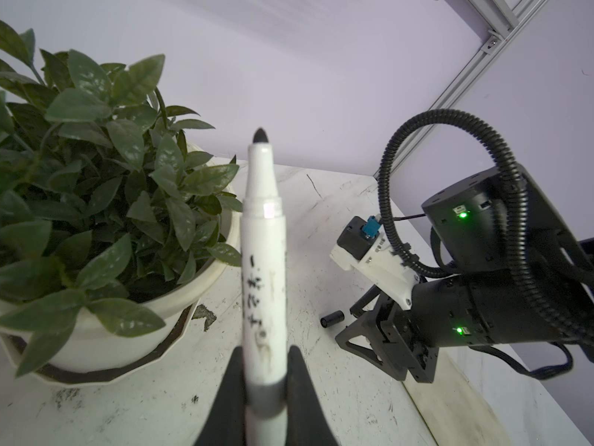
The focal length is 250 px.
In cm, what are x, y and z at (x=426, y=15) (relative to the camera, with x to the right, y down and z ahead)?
(23.0, -35.0, 48.0)

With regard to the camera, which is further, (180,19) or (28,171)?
(180,19)

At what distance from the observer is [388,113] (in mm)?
624

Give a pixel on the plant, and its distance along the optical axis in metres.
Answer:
(72,174), 0.094 metres

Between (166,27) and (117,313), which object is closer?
(117,313)

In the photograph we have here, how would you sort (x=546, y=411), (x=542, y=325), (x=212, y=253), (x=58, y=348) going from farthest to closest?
(x=546, y=411), (x=542, y=325), (x=212, y=253), (x=58, y=348)

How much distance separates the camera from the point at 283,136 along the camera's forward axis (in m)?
0.525

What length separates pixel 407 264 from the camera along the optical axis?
25.9cm

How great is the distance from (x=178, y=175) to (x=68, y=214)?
0.184 ft

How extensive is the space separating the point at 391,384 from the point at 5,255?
1.287 ft

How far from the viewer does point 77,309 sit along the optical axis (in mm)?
78

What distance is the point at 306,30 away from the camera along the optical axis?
1.295 feet

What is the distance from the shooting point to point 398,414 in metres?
0.322

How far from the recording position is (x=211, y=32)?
13.10 inches

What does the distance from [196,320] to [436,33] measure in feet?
2.084

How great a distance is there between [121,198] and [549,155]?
73.0 cm

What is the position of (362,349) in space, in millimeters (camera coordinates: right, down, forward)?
(73, 136, 301)

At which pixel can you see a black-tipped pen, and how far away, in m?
(263, 251), 0.064 m

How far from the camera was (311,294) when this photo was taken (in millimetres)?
367
